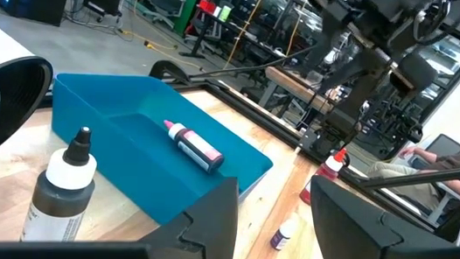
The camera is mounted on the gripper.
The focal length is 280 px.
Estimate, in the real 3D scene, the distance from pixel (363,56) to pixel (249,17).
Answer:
363.2 centimeters
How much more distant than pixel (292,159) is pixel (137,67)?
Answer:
251.0 centimeters
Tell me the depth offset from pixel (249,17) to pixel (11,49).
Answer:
-349.6 centimeters
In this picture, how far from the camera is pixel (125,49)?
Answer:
347.1 centimeters
